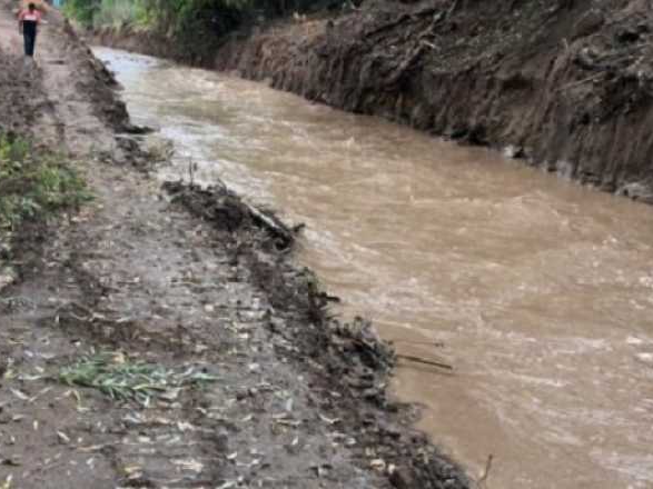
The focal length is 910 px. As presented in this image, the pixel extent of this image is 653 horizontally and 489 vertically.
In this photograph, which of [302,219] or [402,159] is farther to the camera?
[402,159]

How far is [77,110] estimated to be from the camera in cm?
1386

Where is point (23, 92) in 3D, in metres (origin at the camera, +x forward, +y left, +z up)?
(14.70, 4.98, 2.50)

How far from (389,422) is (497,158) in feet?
30.3

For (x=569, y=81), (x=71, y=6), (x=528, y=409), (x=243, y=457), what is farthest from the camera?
(x=71, y=6)

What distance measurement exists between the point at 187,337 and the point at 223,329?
29cm

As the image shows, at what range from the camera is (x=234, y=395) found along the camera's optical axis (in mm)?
4516

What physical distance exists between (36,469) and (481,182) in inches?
349

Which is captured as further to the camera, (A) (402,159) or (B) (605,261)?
(A) (402,159)

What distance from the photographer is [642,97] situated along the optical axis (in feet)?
37.2

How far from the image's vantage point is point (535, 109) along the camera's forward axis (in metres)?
13.5

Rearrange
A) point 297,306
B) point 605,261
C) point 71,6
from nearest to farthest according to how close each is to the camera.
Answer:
point 297,306
point 605,261
point 71,6

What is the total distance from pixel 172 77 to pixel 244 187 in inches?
678

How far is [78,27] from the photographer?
157 feet

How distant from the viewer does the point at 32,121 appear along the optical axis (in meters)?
12.1

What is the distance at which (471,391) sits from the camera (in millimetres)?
5506

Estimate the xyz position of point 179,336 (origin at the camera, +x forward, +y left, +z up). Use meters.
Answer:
(5.22, 0.85, -0.53)

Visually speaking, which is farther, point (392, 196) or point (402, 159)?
point (402, 159)

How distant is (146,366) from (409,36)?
1387cm

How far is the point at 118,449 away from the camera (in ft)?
12.7

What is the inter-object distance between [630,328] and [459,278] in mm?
1523

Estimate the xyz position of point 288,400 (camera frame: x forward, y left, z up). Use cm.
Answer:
(458, 19, -79)

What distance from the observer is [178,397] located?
4406mm
